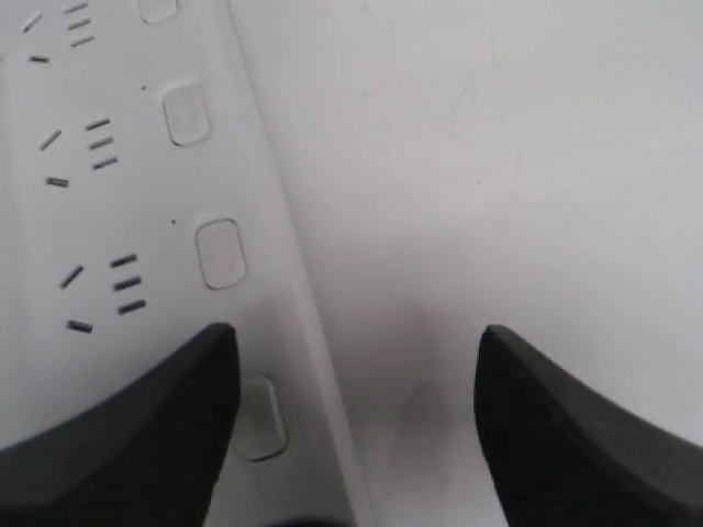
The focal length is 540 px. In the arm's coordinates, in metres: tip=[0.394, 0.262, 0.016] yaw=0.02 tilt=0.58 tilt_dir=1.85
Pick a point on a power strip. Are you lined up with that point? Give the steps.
Power strip: at (149, 230)
Where the gripper would land: (373, 384)
Offset right in the image ≈ -0.057 m
Offset up in the image ≈ 0.039 m
Image right, in the arm's axes = (cos(yaw), sin(yaw)) = (cos(0.02), sin(0.02)) = (1.000, 0.020)
Image up, in the arm's axes = (-sin(yaw), cos(yaw)) = (-0.020, 1.000)
Move = offset right * image right + offset up * image up = -0.057 * (1.000, 0.020) + 0.039 * (-0.020, 1.000) = (-0.058, 0.038) m
New position = tip + move = (0.394, 0.262) + (-0.058, 0.038) = (0.336, 0.300) m
Length of the move = sqrt((-0.058)^2 + 0.038^2) = 0.069 m
Lined up (within 0.02 m)? 0.069 >= 0.02, so no
